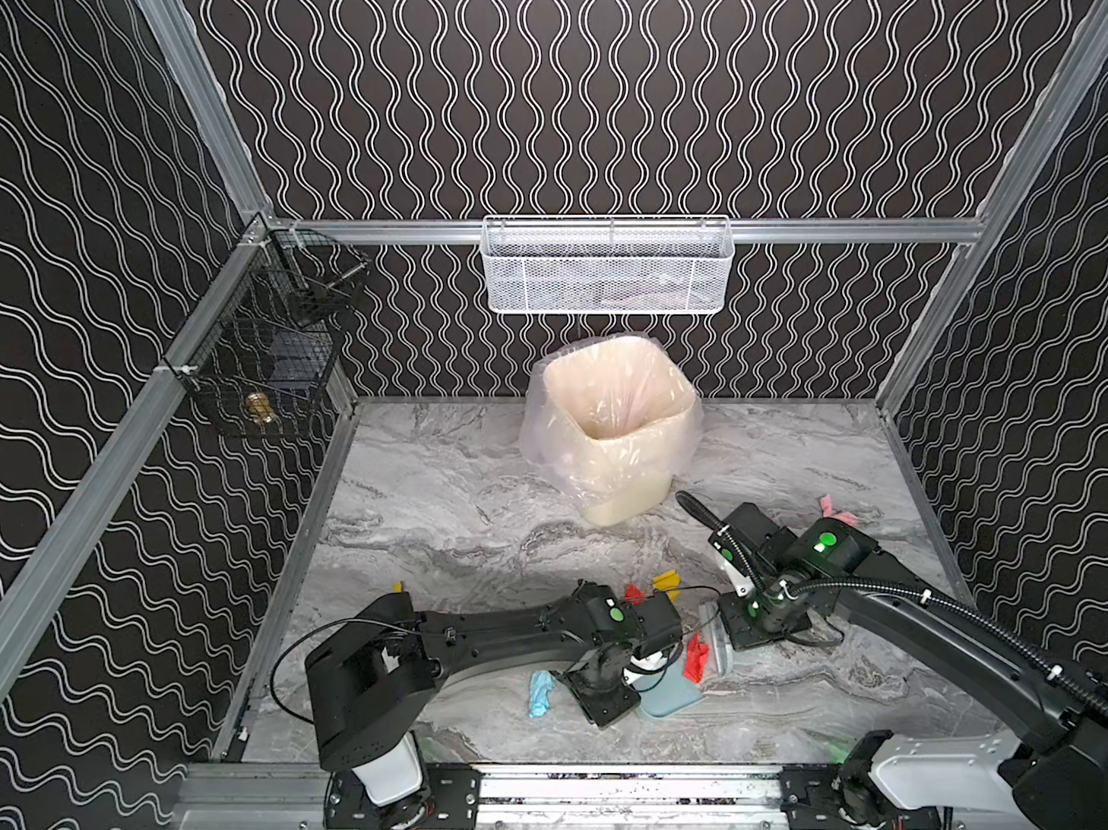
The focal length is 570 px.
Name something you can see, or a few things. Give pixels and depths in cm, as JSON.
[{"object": "beige trash bin with liner", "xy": [612, 421], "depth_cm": 99.8}]
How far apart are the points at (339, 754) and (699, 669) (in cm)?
56.3
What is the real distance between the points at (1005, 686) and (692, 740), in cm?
46.8
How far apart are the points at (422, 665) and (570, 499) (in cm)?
46.8
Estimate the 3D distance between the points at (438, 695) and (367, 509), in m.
0.669
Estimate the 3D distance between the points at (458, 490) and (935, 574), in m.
0.863
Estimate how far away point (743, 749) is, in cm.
80.4
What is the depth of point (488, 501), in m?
1.071
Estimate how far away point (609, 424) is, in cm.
100.3
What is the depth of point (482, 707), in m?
0.839
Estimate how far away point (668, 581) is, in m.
0.961
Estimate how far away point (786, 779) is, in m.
0.772
